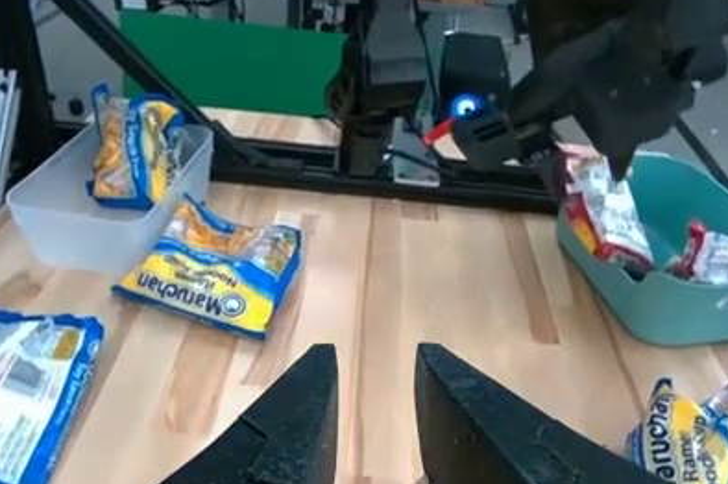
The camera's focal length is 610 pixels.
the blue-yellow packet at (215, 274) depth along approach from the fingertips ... 35.7 cm
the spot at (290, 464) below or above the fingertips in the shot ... below
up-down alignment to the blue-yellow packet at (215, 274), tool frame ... 11.6 cm down
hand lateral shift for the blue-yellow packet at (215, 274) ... 10.6 cm left
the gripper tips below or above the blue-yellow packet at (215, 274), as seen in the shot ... below
